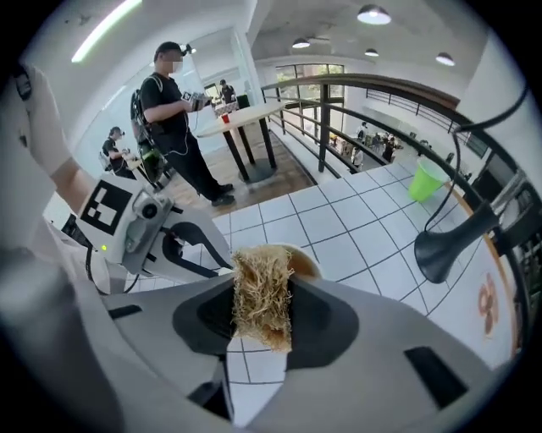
Find the depth of the spot at (351,178). Reply in plain English. Measured from the camera, the spot at (351,178) is 0.27 meters away.
Find the depth of the spot at (351,249). Reply in plain English. Measured from the camera, the spot at (351,249) is 0.18 meters away.
Find the depth of the spot at (296,134). Reply in plain English. Measured from the camera, the spot at (296,134) is 1.92 meters away.
Find the depth of the spot at (206,144). Reply in plain English. Measured from the camera, the spot at (206,144) is 2.69 meters away.
Find the depth of the spot at (284,150). Reply in plain English. Measured from the camera, the spot at (284,150) is 1.97 meters away.
Find the depth of the spot at (287,168). Reply in plain English. Measured from the camera, the spot at (287,168) is 1.66 meters away.
So how far away from us is the spot at (327,276) in this picture? Reply in plain English. From the viewpoint of this photo, the spot at (327,276) is 0.17 meters away.
Distance of the spot at (296,134) relative to the spot at (351,249)? Reply in plain English. distance from the spot at (351,249) to the spot at (296,134) is roughly 2.24 meters
